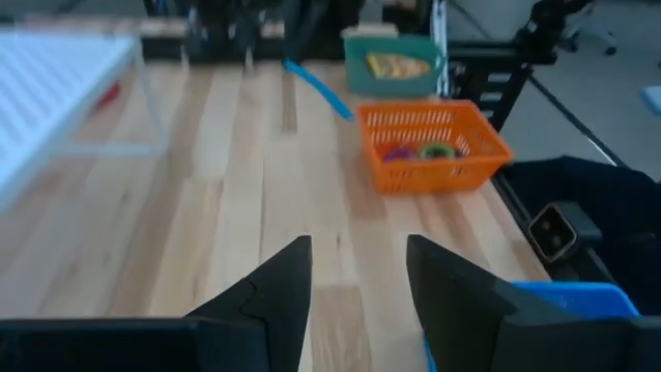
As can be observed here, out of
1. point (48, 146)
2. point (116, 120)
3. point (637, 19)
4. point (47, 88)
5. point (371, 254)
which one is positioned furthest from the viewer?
point (637, 19)

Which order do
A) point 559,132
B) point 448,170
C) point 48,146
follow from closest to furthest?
1. point 48,146
2. point 448,170
3. point 559,132

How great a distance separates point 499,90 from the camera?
0.678 meters

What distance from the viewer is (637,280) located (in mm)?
528

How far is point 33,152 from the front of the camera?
20.0 centimetres

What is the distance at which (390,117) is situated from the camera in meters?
0.424

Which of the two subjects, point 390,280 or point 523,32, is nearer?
point 390,280

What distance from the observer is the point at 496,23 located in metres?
2.762

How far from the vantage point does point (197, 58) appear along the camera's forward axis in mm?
576

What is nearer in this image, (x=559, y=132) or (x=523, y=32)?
(x=523, y=32)

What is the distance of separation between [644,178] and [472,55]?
0.423 meters

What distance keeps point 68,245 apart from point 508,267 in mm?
421

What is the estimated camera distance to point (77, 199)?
0.354 metres

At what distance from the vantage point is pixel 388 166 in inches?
13.23

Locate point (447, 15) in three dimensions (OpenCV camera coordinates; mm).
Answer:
(199, -292, 571)

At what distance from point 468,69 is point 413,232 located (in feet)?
1.462

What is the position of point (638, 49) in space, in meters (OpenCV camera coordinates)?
(2.761, -1.225, 2.972)

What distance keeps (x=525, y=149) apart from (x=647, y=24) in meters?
3.092

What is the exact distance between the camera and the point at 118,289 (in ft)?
0.939

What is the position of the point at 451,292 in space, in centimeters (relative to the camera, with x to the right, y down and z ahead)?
(2.7, 2.4, 7.5)

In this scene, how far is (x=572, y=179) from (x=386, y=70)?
1.507 ft

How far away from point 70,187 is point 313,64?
414mm

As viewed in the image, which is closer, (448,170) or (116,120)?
(448,170)
